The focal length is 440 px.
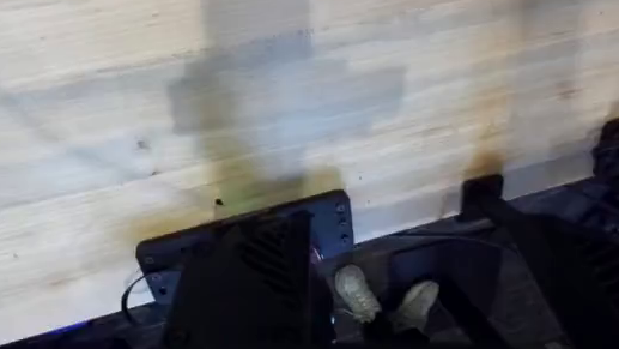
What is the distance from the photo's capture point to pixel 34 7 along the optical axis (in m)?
0.293

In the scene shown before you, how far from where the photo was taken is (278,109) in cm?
36.9

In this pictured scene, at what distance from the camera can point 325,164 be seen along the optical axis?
1.324 feet

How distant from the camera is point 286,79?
0.359m

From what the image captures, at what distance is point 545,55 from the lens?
1.358ft

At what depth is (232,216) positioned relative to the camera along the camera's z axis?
1.319 ft

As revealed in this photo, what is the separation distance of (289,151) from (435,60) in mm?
151

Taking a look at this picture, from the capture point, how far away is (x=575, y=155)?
1.582 ft

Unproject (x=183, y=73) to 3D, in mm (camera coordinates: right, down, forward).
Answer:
(-96, -76, 336)

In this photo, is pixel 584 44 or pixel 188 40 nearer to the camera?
pixel 188 40

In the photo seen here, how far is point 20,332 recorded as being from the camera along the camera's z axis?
1.305 feet

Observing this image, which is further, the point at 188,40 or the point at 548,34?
the point at 548,34

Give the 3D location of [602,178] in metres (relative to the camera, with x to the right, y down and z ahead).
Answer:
(0.325, 0.004, 0.481)

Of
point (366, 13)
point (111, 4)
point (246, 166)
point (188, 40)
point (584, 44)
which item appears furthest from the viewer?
point (584, 44)

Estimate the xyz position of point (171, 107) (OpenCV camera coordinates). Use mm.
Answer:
(-108, -52, 344)

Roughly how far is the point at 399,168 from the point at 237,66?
0.184 metres

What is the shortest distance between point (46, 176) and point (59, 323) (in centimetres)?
15.2

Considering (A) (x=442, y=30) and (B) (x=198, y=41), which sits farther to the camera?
(A) (x=442, y=30)

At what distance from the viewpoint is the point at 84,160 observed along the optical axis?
1.132 ft

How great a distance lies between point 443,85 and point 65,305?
400 millimetres

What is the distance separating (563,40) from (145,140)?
38.7 cm

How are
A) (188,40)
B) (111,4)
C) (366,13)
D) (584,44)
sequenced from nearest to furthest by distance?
(111,4) → (188,40) → (366,13) → (584,44)

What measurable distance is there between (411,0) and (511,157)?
0.207 m
